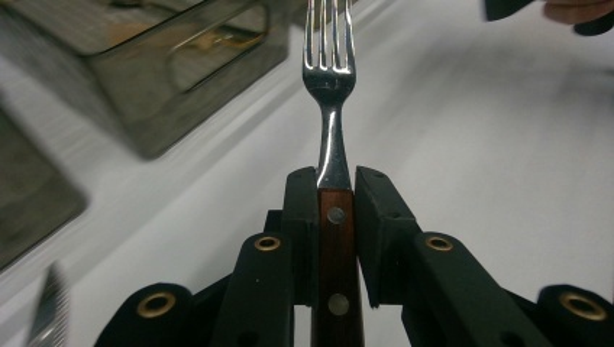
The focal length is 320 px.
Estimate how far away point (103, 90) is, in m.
0.149
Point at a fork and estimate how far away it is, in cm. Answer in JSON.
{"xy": [329, 65], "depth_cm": 14.0}
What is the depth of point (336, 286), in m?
0.082
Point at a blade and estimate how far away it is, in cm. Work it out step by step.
Location: (48, 330)
Edges: (37, 304), (66, 307)
Span in pixels = sqrt((66 - 37)^2 + (307 - 304)^2) = 29 px
True span ≈ 1.3 cm
Depth = focal length * true span / span in pixels = 320 * 1.3 / 29 = 14.3 cm
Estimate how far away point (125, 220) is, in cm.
17.4
